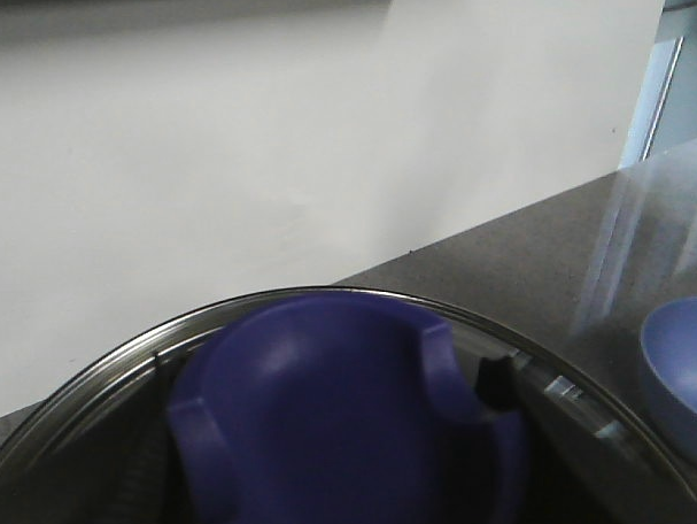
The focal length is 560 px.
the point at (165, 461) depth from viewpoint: 0.096 m.
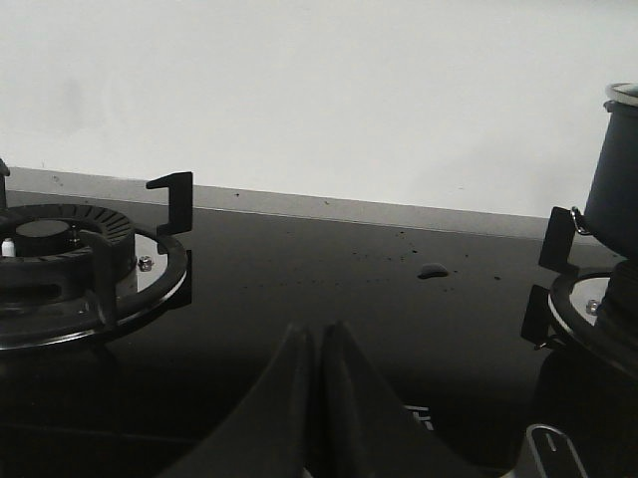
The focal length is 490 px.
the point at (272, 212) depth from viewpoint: 0.514 m.
